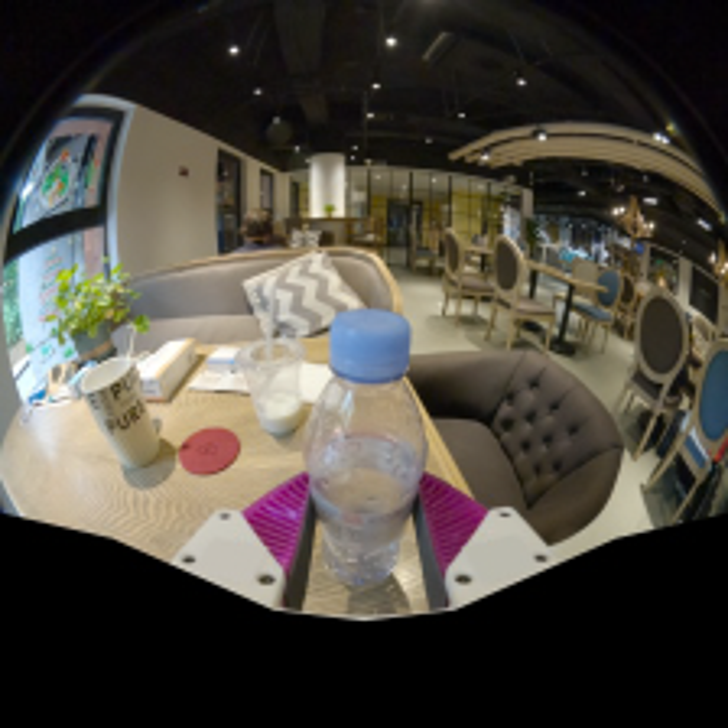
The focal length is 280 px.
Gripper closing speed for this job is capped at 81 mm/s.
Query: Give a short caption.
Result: A gripper is around a clear, blue-capped bottle at a wooden café table.
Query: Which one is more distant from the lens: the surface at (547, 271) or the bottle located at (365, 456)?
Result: surface at (547, 271)
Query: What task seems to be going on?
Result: The gripper seems to be picking up or placing a bottle on the table.
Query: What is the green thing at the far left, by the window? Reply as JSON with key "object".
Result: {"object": "potted plant"}
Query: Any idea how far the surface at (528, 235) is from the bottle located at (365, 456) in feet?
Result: 23.2
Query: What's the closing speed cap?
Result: 81 mm/s
